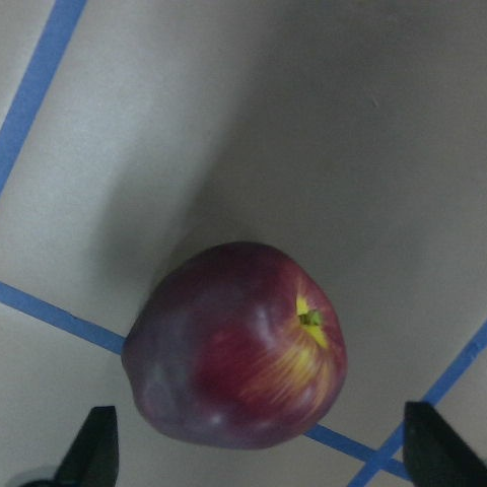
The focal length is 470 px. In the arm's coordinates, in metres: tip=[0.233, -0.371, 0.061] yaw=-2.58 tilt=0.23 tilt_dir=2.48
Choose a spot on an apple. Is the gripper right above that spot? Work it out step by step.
Apple: at (234, 354)
Spot straight below the gripper: (257, 412)
Offset right in the image ≈ -0.006 m
Offset up in the image ≈ 0.018 m
Image right, in the arm's axes = (cos(yaw), sin(yaw)) = (cos(-2.58), sin(-2.58)) = (-0.846, -0.533)
Image up, in the arm's axes = (-sin(yaw), cos(yaw)) = (0.533, -0.846)
Move = offset right · image right + offset up · image up = -0.006 · (-0.846, -0.533) + 0.018 · (0.533, -0.846) = (0.015, -0.012) m
Goal = tip + move = (0.233, -0.371) + (0.015, -0.012) = (0.248, -0.383) m
Distance to move = √(0.015² + (-0.012)²) = 0.019 m
Lined up (within 0.02 m)? 0.019 < 0.02, so yes
